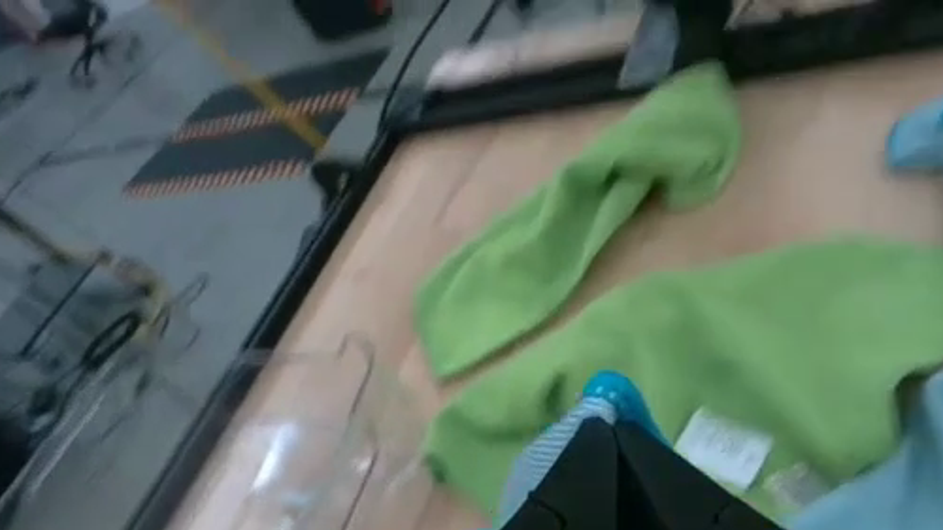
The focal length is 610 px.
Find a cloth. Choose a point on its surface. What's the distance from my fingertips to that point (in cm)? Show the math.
Where the fingertips would meet: at (614, 451), depth: about 11.0 cm
Cloth: at (500, 285), depth: about 48.0 cm
Forward = object depth - fingertip depth = 48.0 - 11.0 = 37.0 cm
Right of the fingertips: about -5.5 cm
Down from the fingertips: about -6.5 cm
Straight-line distance = sqrt(forward^2 + right^2 + down^2) = sqrt(37.0^2 + (-5.5)^2 + (-6.5)^2) = 38.0 cm
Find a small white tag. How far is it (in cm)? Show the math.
Position in the image: (727, 449)
Edges: (685, 429), (759, 467)
Apparent size = sqrt((759 - 685)^2 + (467 - 429)^2) = 83 px
Actual size: about 4.6 cm
Distance from the camera = focal length * actual size / apparent size = 610 * 4.6 / 83 = 33.8 cm
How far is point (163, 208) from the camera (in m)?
2.928
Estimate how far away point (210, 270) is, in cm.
242.3
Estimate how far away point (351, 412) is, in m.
0.478
